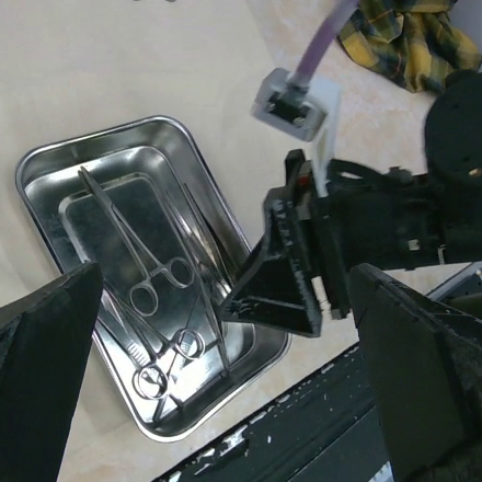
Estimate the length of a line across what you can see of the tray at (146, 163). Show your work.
Physical span ≈ 24.1 cm
Edges: (91, 134), (226, 402)
Apparent span = √((226 − 91)² + (402 − 134)²) = 300 px
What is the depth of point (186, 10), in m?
0.498
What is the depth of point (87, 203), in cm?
36.9
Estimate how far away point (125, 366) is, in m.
0.342
